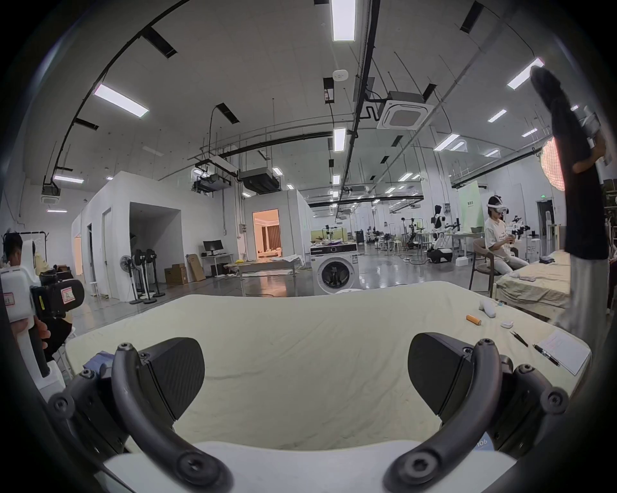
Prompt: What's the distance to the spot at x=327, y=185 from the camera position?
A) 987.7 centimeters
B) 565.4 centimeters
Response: A

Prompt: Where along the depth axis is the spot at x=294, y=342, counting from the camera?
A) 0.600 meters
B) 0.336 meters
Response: A

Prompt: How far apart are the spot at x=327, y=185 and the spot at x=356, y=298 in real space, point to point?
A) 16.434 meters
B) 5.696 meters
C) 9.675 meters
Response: C

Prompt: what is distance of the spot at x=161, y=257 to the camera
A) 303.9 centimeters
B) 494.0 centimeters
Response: B

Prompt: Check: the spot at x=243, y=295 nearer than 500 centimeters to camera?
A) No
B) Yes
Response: B

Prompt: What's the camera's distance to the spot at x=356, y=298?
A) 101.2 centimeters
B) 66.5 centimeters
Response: A

